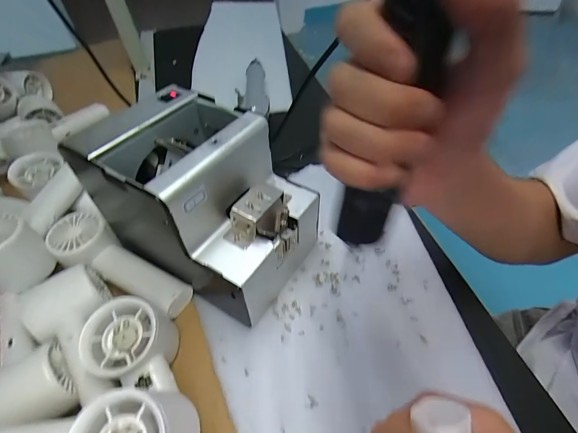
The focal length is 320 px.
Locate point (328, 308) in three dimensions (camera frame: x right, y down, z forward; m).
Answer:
(0.039, 0.090, 0.314)

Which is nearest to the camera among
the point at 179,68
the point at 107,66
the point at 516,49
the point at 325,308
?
the point at 516,49

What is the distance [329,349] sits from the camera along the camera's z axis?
0.957ft

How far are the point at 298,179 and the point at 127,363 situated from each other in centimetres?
28.7

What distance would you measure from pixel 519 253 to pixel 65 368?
418 millimetres

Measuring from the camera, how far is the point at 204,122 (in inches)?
13.00

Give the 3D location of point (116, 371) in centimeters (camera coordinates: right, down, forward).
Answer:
(-12.4, 11.2, 23.7)

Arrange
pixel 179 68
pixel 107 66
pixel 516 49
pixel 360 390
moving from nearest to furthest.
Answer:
pixel 516 49
pixel 360 390
pixel 107 66
pixel 179 68

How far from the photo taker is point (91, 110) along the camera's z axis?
0.492 m

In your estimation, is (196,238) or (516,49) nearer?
(516,49)

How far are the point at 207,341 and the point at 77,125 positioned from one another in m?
0.401

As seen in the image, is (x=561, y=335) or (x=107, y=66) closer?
(x=561, y=335)

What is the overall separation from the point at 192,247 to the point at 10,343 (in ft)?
0.549

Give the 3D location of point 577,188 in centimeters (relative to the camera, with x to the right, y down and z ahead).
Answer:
(26.3, -2.6, 28.6)

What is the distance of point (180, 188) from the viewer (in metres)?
0.234

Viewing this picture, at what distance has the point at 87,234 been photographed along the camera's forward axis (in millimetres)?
335

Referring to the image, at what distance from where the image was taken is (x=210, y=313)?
0.314 m

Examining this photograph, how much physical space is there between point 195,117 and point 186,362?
230 mm

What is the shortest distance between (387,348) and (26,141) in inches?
20.61

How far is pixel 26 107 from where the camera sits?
1.685 ft

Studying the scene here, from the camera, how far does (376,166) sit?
157mm

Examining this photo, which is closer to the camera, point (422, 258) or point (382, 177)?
point (382, 177)

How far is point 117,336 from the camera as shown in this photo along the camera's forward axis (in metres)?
0.257
